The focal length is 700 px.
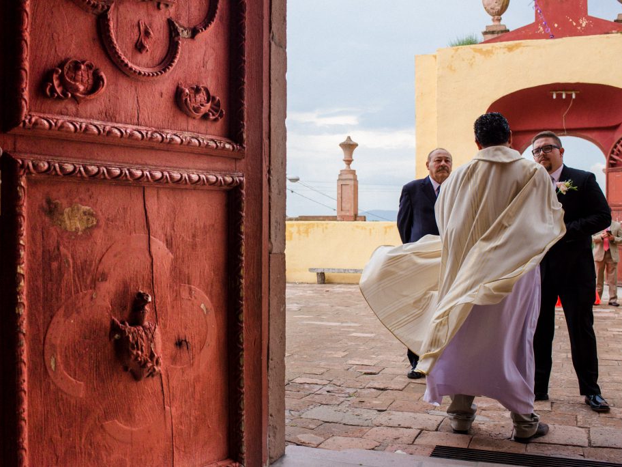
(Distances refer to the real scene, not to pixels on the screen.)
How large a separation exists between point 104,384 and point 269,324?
0.97 metres

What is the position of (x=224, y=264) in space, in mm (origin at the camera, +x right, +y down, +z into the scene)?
(-357, 128, 2858)

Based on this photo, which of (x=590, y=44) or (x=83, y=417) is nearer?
(x=83, y=417)

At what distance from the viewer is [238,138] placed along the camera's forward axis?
2857 millimetres

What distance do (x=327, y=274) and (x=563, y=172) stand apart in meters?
11.7

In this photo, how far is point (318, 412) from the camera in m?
4.75

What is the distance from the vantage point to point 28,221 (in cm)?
221

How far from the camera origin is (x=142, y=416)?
8.30ft

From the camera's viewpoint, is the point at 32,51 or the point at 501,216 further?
the point at 501,216

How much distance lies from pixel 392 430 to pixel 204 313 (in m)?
1.97

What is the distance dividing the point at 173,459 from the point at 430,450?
172 cm

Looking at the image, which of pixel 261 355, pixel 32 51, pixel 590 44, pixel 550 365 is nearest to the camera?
pixel 32 51

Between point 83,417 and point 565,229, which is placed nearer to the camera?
point 83,417

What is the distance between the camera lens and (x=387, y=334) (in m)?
8.56

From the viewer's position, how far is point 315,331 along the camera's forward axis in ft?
29.2

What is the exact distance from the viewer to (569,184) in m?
4.90

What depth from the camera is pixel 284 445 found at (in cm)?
343

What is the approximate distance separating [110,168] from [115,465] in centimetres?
104

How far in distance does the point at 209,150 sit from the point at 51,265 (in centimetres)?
78

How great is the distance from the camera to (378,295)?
4594 millimetres

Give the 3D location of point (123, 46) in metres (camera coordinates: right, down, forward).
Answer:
(-0.66, -0.66, 2.45)

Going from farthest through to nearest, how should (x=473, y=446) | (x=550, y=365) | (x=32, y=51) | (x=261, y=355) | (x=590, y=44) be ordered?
(x=590, y=44), (x=550, y=365), (x=473, y=446), (x=261, y=355), (x=32, y=51)

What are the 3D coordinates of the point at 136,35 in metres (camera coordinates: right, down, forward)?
(-0.63, -0.71, 2.49)
